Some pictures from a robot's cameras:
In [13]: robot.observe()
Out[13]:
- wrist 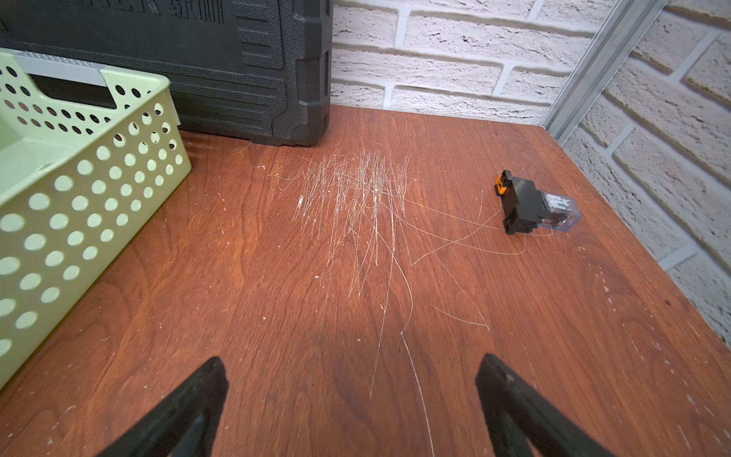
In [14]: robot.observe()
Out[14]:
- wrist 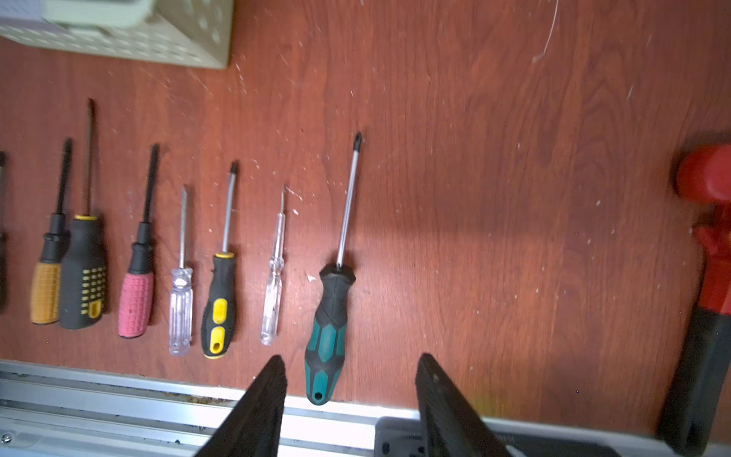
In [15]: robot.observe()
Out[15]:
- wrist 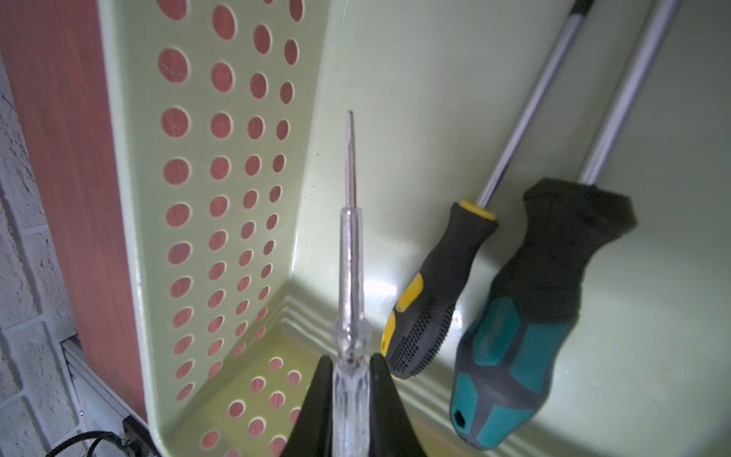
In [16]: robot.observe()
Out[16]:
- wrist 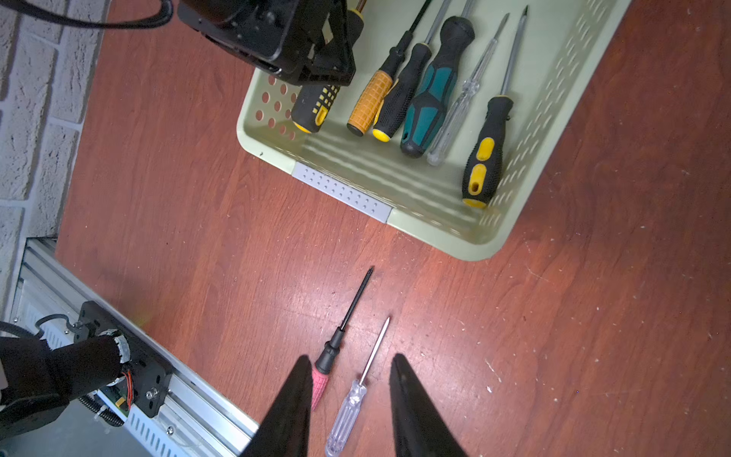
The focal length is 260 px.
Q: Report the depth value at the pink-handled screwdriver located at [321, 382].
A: 250mm
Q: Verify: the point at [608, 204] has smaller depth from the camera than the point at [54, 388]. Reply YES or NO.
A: YES
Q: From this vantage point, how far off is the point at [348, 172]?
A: 257mm
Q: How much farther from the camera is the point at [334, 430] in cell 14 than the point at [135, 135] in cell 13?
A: 42mm
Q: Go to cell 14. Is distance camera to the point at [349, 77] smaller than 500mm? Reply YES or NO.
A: YES
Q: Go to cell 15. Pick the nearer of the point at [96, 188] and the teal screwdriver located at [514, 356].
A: the teal screwdriver located at [514, 356]
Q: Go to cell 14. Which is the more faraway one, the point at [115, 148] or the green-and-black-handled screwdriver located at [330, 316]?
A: the point at [115, 148]
